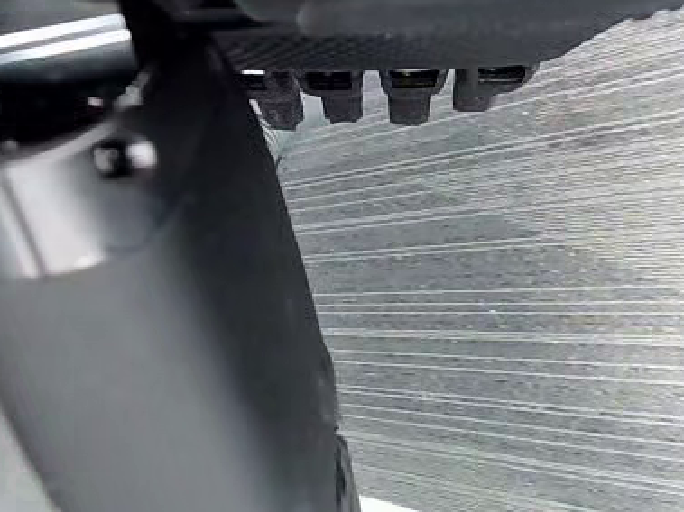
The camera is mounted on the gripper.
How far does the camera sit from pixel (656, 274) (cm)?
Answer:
58 cm
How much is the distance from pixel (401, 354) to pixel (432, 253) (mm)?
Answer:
160 mm
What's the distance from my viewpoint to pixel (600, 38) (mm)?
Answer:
584 mm
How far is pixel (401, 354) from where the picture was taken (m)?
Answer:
0.80 m
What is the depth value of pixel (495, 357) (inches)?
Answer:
28 in
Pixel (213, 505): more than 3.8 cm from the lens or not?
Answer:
yes
